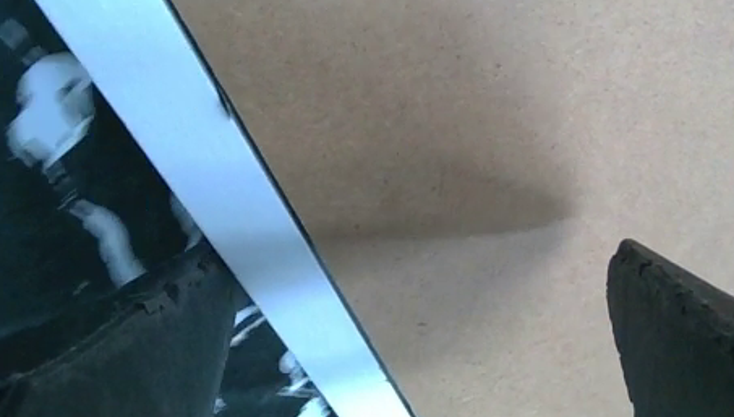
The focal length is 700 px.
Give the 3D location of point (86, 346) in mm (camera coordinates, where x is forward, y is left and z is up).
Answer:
(90, 34, -17)

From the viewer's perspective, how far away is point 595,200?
0.558 ft

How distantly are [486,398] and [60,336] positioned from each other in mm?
135

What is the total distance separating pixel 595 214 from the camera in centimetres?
17.3

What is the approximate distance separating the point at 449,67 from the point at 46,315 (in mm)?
95

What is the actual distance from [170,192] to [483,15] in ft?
0.23

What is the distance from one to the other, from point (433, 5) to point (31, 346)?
8.5 centimetres

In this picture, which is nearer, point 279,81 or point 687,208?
point 279,81

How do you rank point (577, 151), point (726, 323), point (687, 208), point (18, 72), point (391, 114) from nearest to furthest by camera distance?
point (726, 323), point (18, 72), point (391, 114), point (577, 151), point (687, 208)

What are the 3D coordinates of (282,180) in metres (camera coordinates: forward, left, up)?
(0.140, 0.016, 0.006)

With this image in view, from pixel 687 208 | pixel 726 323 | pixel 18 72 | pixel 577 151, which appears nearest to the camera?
pixel 726 323

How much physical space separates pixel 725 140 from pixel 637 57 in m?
0.04

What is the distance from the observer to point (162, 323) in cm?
11.2

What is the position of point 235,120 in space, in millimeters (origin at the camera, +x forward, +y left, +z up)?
(131, 24, 16)

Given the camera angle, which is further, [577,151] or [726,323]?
[577,151]

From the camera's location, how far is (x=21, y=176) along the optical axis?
0.13 meters

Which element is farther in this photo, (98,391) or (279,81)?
(279,81)

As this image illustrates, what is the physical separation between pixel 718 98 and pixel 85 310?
0.15 metres

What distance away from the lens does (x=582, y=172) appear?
6.43 inches

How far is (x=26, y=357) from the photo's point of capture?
0.09 metres

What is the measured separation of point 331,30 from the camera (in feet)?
0.41

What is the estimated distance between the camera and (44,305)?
14.7 centimetres

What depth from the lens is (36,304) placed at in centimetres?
14.7
